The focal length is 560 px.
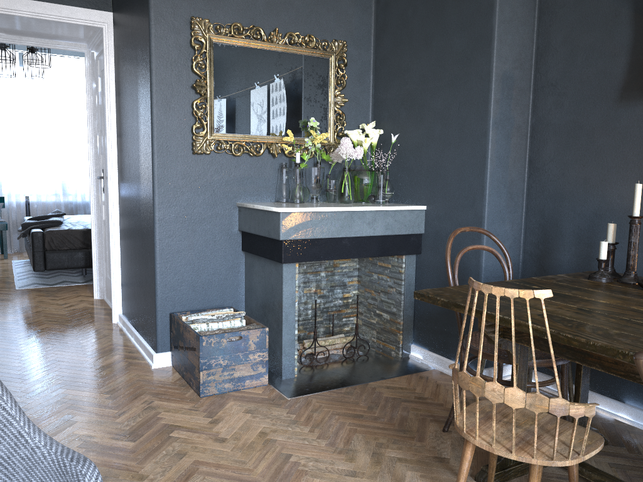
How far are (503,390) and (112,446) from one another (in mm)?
1652

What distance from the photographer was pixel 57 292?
5.31 m

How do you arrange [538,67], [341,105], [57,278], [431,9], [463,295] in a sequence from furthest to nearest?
1. [57,278]
2. [341,105]
3. [431,9]
4. [538,67]
5. [463,295]

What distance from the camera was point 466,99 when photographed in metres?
3.08

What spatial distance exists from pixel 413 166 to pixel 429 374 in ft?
4.21

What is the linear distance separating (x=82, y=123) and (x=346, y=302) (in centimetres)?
599

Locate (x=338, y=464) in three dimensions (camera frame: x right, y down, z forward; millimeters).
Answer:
(69, 856, 2223)

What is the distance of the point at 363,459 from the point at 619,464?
3.41 feet

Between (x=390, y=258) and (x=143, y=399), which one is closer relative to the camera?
(x=143, y=399)

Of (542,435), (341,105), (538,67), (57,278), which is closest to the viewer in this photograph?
(542,435)

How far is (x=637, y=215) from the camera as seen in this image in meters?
2.25

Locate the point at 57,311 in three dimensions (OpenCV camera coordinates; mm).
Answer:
(-2177, 509, 4590)

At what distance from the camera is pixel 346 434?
8.13 ft

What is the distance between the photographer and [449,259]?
2.42m

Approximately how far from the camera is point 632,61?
2568mm

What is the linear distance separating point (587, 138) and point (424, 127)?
950 mm

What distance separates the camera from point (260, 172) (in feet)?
11.5

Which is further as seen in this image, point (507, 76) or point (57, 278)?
point (57, 278)

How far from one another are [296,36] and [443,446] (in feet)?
8.28

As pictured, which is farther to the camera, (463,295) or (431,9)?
(431,9)

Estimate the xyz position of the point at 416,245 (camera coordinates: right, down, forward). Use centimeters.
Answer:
(59, -3, 345)

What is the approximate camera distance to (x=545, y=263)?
303 centimetres

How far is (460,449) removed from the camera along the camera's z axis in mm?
2363
